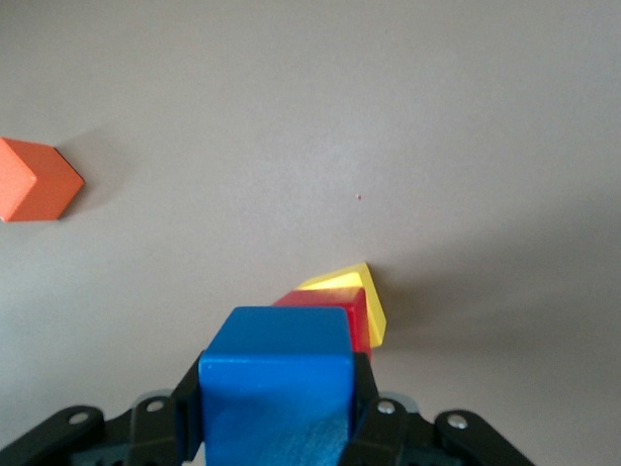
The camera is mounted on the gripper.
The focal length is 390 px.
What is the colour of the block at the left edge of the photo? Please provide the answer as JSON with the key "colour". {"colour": "orange"}
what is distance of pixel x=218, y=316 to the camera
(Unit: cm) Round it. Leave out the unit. 33
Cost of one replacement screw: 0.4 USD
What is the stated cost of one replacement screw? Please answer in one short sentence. The stated cost of one replacement screw is 0.4 USD.
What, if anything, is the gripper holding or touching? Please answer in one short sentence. The gripper is holding a blue block.
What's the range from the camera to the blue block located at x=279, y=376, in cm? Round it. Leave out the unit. 13
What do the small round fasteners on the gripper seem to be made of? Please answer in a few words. Silver-coloured metal.
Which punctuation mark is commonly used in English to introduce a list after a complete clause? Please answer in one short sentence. A colon is commonly used to introduce a list after a complete clause.
